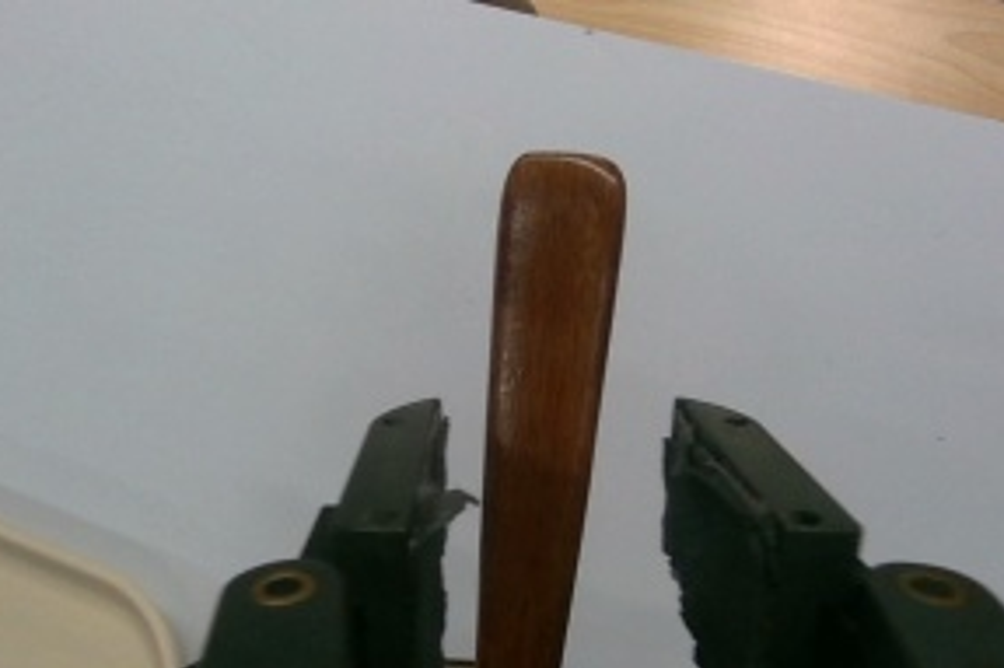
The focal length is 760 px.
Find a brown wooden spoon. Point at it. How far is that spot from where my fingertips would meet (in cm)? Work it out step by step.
Where the fingertips would meet: at (552, 463), depth ≈ 11.2 cm
Brown wooden spoon: at (561, 218), depth ≈ 7.9 cm
Forward = object depth − fingertip depth = 7.9 − 11.2 = -3.3 cm
Right of the fingertips ≈ -0.2 cm
Down from the fingertips ≈ -2.7 cm
Straight-line distance = √(forward² + right² + down²) = √((-3.3)² + (-0.2)² + (-2.7)²) = 4.3 cm
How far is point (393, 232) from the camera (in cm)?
23.9
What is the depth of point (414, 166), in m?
0.252
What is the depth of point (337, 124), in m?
0.262
